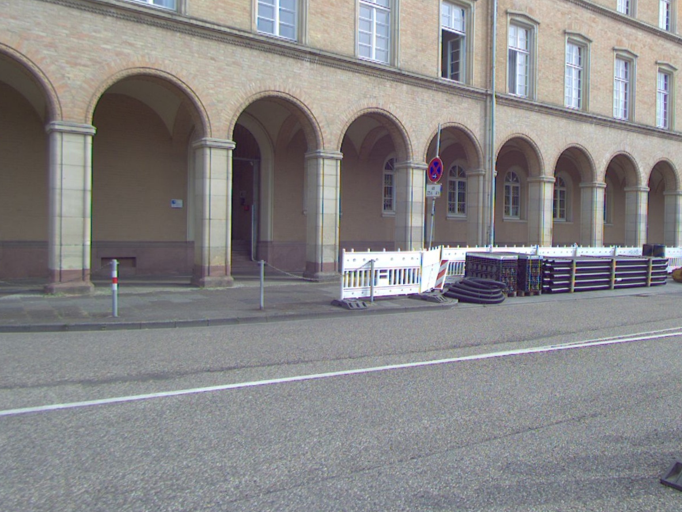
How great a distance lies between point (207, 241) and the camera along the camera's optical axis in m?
13.9

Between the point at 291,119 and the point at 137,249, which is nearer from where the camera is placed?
the point at 137,249

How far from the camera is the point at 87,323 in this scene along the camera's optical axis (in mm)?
9235

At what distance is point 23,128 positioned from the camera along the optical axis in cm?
1462

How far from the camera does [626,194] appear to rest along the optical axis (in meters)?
23.3

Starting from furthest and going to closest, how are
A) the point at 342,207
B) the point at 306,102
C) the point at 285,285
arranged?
the point at 342,207 > the point at 306,102 > the point at 285,285

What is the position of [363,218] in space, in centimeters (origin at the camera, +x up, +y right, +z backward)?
(129, 82, -1998)

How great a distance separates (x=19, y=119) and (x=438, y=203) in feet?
44.6

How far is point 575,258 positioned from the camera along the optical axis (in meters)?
15.7

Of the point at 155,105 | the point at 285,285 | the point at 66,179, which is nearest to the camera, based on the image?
the point at 66,179

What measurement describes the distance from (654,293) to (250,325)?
35.9 feet

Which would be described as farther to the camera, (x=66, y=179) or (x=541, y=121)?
(x=541, y=121)

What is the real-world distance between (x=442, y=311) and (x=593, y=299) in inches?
183

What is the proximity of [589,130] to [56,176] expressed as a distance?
18301 mm

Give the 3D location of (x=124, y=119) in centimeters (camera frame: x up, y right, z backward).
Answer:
(354, -573, -1576)

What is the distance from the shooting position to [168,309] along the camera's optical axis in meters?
10.0

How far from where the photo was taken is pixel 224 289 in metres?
12.6

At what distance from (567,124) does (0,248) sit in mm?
18329

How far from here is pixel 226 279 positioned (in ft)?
46.4

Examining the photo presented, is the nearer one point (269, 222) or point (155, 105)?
point (155, 105)

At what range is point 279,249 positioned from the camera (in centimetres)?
1832

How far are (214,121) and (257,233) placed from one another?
502 cm

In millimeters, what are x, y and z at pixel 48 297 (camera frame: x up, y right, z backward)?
(-720, -5348, -11158)
